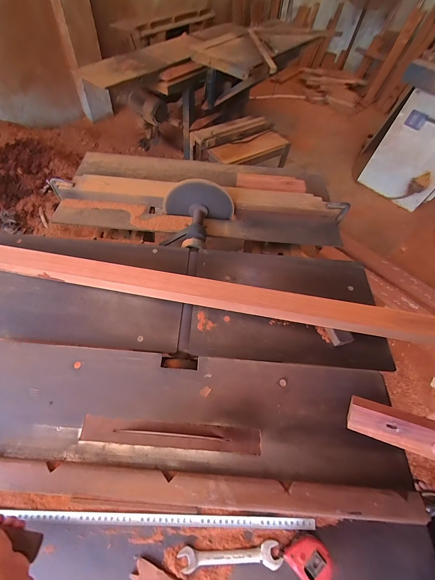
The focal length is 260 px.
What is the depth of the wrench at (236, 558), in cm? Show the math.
Edge pixels: (176, 557), (272, 553)
Actual size parallel to the image plane ~ 15.3 cm
Apparent size = sqrt((272 - 176)**2 + (557 - 553)**2) = 96 px
Depth = focal length * actual size / apparent size = 260 * 15.3 / 96 = 41.4 cm
